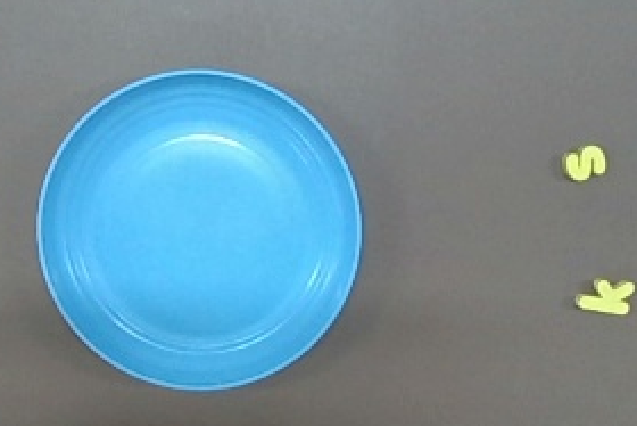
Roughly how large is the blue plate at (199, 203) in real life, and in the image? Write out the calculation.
True size ≈ 19.7 cm
Edges: (37, 230), (360, 230)
Apparent size = 360 − 37 = 323 px
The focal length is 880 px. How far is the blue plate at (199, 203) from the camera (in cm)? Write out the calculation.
Distance from the camera = focal length × true size ÷ apparent size = 880 × 19.7 ÷ 323 = 53.7 cm
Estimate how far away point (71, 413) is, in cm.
58.1
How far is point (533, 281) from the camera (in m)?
0.568
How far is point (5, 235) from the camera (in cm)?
56.0
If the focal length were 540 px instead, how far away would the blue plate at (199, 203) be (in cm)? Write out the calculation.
Distance from the camera = focal length × true size ÷ apparent size = 540 × 19.7 ÷ 323 = 32.9 cm
